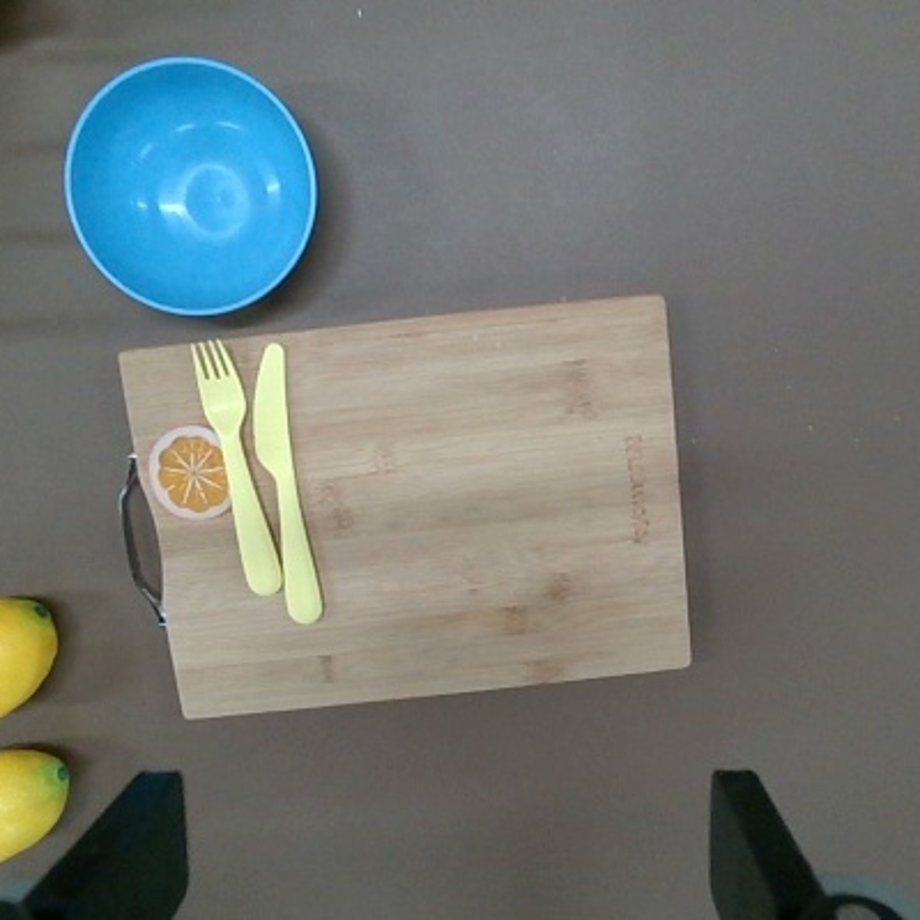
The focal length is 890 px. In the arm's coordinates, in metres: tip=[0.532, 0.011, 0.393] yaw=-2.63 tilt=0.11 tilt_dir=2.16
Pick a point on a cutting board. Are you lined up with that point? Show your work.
Cutting board: pixel (486, 456)
Spot straight below the gripper: (483, 429)
Gap right in the picture ≈ 0.001 m
Gap up in the picture ≈ -0.017 m
Picture right, in the arm's axes = (cos(yaw), sin(yaw)) = (cos(-2.63), sin(-2.63)) = (-0.872, -0.490)
Picture up, in the arm's axes = (-sin(yaw), cos(yaw)) = (0.490, -0.872)
Move = gap right × picture right + gap up × picture up = 0.001 × (-0.872, -0.490) + (-0.017) × (0.490, -0.872) = (-0.009, 0.014) m
New position = tip + move = (0.532, 0.011) + (-0.009, 0.014) = (0.523, 0.025) m
Length of the move = √((-0.009)² + 0.014²) = 0.017 m
Lined up (within 0.02 m)? 0.017 < 0.02, so yes
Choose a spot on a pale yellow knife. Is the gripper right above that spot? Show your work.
Pale yellow knife: pixel (272, 408)
Spot straight below the gripper: (483, 429)
Gap right in the picture ≈ -0.127 m
Gap up in the picture ≈ 0.017 m
Picture right, in the arm's axes = (cos(yaw), sin(yaw)) = (cos(-2.63), sin(-2.63)) = (-0.872, -0.490)
Picture up, in the arm's axes = (-sin(yaw), cos(yaw)) = (0.490, -0.872)
Move = gap right × picture right + gap up × picture up = -0.127 × (-0.872, -0.490) + 0.017 × (0.490, -0.872) = (0.119, 0.047) m
New position = tip + move = (0.532, 0.011) + (0.119, 0.047) = (0.651, 0.058) m
Length of the move = √(0.119² + 0.047²) = 0.128 m
Lined up (within 0.02 m)? 0.128 ≥ 0.02, so no
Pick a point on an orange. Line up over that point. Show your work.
Orange: pixel (189, 479)
Spot straight below the gripper: (483, 429)
Gap right in the picture ≈ -0.179 m
Gap up in the picture ≈ -0.025 m
Picture right, in the arm's axes = (cos(yaw), sin(yaw)) = (cos(-2.63), sin(-2.63)) = (-0.872, -0.490)
Picture up, in the arm's axes = (-sin(yaw), cos(yaw)) = (0.490, -0.872)
Move = gap right × picture right + gap up × picture up = -0.179 × (-0.872, -0.490) + (-0.025) × (0.490, -0.872) = (0.144, 0.110) m
New position = tip + move = (0.532, 0.011) + (0.144, 0.110) = (0.676, 0.121) m
Length of the move = √(0.144² + 0.110²) = 0.181 m
Already lined up (within 0.02 m)? 0.181 ≥ 0.02, so no
